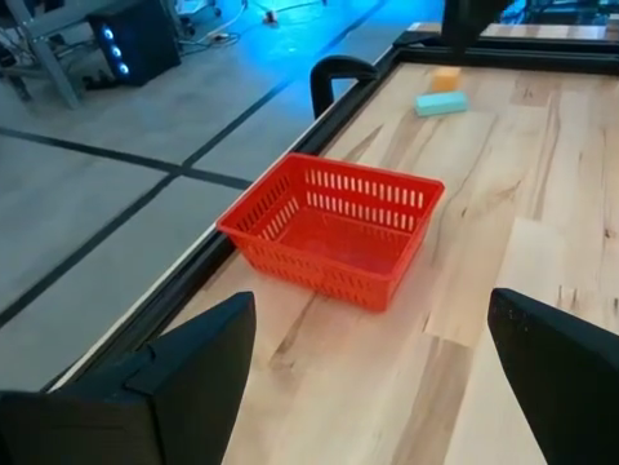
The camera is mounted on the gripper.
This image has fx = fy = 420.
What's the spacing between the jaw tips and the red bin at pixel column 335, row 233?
281 millimeters
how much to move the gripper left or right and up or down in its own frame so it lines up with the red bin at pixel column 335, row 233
8 millimeters to the left, then 74 millimeters down
